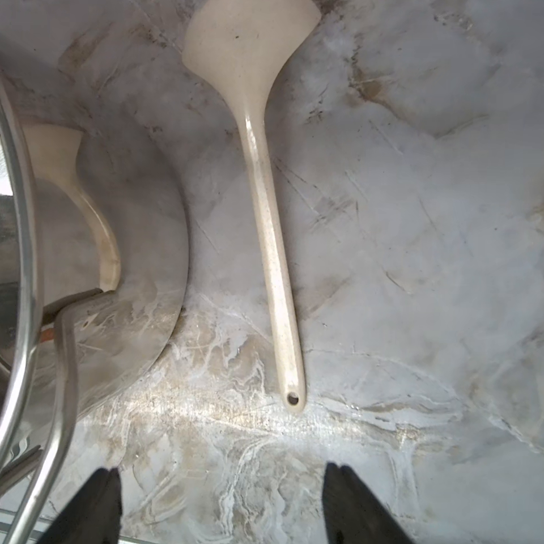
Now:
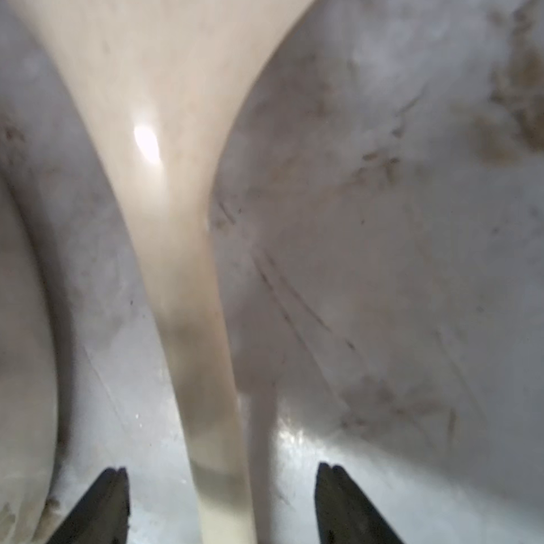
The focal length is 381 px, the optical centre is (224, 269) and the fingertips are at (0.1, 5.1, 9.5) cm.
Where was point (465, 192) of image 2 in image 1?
[346, 119]
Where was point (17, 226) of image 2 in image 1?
[163, 167]
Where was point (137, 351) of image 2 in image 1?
[223, 215]
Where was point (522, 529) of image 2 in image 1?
[389, 240]
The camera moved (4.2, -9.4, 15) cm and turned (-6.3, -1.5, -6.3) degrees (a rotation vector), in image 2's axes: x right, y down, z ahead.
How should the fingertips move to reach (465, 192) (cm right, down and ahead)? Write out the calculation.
Same point in image 1: (346, 119)
Lens distortion: small, but non-square pixels can throw off triangulation
Estimated depth ≈ 9.0 cm
Right of the camera = (x − centre x) × depth ÷ focal length = (465 − 224) × 9.0 ÷ 381 = 5.7 cm
Down from the camera = (y − centre y) × depth ÷ focal length = (192 − 269) × 9.0 ÷ 381 = -1.8 cm
Offset = (right, down, depth) − fingertips = (5.7, -1.8, 9.0) − (0.1, 5.1, 9.5) = (5.6, -6.9, -0.5) cm
Between the fingers? no
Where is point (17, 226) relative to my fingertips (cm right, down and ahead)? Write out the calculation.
Same point in image 1: (163, 167)
Lens distortion: small
Corrected for the turn = (163, 167) rotated by (6.3, 1.5, 6.3) degrees = (185, 115)
Parallax in x = 185 − 17 = 168 px
Pixels from centre = 185 − 224 = -39 px
Depth = (focal length × move right − pixels from centre × move ahead) ÷ parallax = (381 × 4.2 − (-39) × 15) ÷ 168 = (1600.2 − (-585)) ÷ 168 = 2185.2 ÷ 168 = 13.0 cm
Right of the camera = (x − centre x) × depth ÷ focal length = (17 − 224) × 13.0 ÷ 381 = -7.1 cm
Down from the camera = (y − centre y) × depth ÷ focal length = (226 − 269) × 13.0 ÷ 381 = -1.5 cm
Offset = (right, down, depth) − fingertips = (-7.1, -1.5, 13.0) − (0.1, 5.1, 9.5) = (-7.2, -6.6, 3.5) cm
Between the fingers? no
